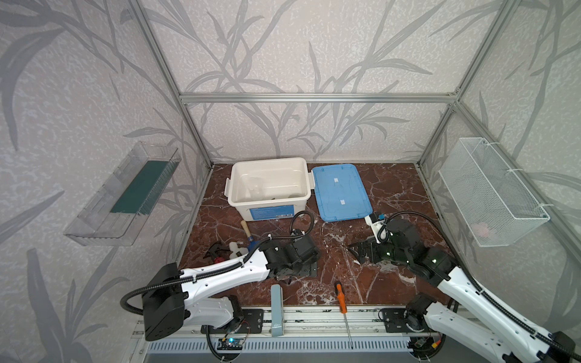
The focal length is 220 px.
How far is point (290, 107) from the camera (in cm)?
103.0
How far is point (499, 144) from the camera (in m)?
0.778
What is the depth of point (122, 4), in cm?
69.1
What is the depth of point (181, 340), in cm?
71.6
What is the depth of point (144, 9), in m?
0.735
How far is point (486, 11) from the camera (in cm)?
75.0
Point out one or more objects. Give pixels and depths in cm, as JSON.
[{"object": "aluminium frame profile", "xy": [187, 98], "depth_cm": 95.7}, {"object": "grey teal bar", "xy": [277, 291], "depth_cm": 76.1}, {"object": "white wire mesh basket", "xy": [503, 212], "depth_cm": 62.4}, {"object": "orange handled screwdriver", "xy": [339, 289], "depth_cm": 79.3}]
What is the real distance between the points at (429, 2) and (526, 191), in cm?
67.0
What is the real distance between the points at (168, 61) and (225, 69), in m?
0.210
